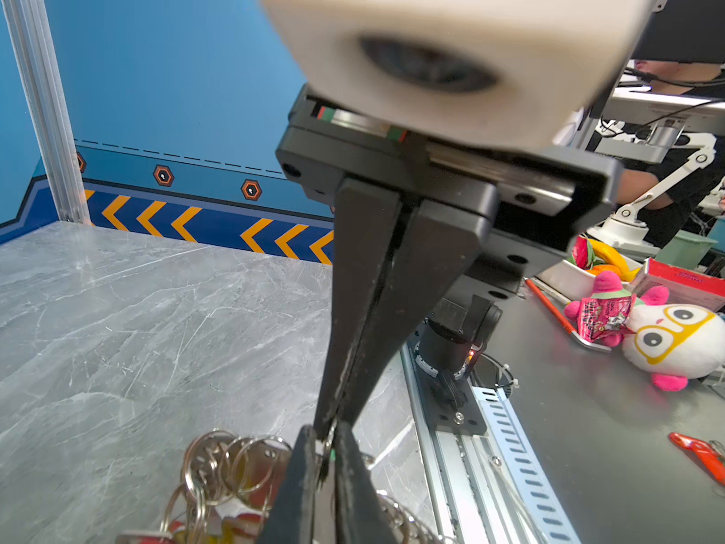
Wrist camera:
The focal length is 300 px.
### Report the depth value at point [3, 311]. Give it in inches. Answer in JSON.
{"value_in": 14}

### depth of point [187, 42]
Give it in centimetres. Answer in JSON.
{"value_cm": 52}

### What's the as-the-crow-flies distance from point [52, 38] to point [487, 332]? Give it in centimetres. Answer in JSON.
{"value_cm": 89}

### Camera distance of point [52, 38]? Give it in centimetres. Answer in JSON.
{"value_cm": 50}

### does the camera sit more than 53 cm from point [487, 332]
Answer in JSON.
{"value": false}

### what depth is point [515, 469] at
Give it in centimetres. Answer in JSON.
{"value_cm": 36}

